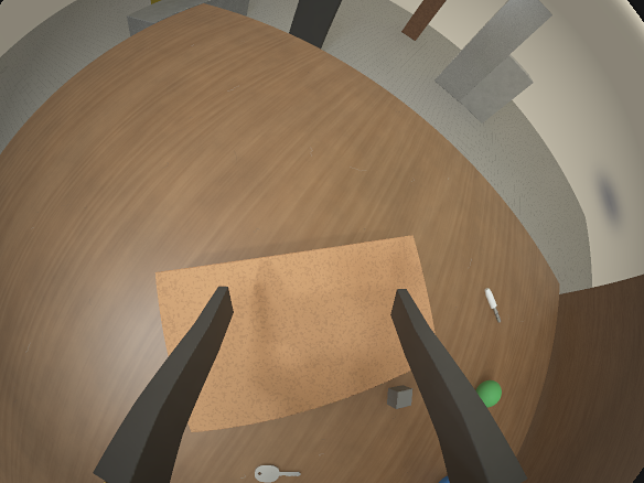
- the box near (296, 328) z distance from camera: 16 centimeters.
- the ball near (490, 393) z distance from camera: 23 centimeters.
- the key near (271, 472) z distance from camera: 16 centimeters.
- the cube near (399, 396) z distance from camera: 20 centimeters.
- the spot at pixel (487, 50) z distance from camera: 124 centimeters.
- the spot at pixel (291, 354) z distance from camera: 16 centimeters.
